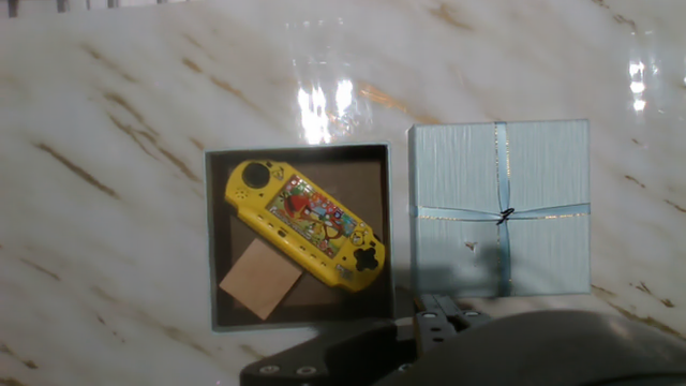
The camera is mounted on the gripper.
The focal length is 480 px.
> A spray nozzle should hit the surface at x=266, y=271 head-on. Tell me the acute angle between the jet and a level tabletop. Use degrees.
90
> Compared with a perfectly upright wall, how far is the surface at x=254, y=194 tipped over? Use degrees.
59
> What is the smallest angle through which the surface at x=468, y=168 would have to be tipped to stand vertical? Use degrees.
88
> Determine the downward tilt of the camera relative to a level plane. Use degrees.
89
